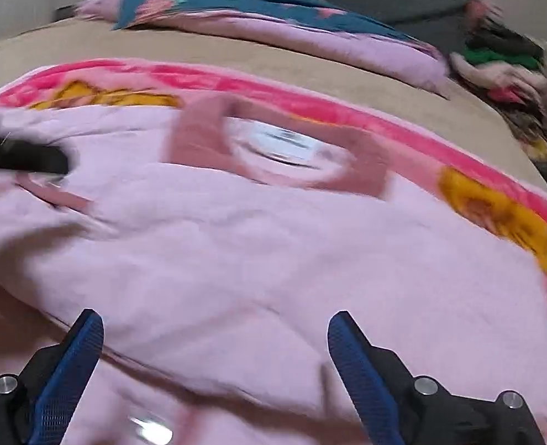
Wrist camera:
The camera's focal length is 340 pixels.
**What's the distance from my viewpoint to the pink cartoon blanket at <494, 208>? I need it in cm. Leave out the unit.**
40.2

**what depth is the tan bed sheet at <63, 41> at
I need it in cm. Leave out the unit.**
81.7

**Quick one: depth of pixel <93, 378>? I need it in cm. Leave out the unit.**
13.0

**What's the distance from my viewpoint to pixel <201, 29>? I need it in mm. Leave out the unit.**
990

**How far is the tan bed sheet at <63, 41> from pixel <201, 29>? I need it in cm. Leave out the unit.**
46.4

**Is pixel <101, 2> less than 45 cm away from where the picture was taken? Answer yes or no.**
no

